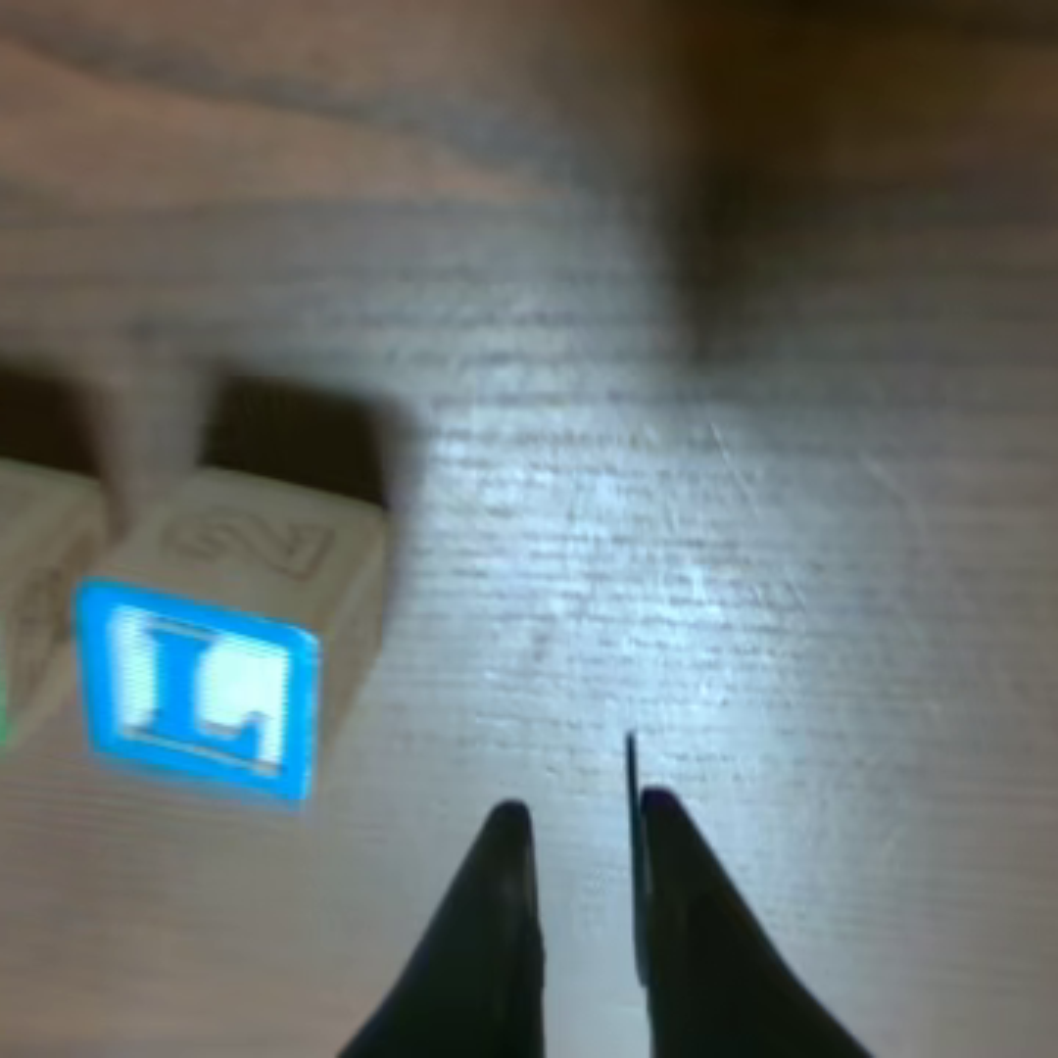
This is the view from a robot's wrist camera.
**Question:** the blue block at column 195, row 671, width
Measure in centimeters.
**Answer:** 3.1

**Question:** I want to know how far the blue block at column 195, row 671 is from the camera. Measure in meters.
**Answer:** 0.119

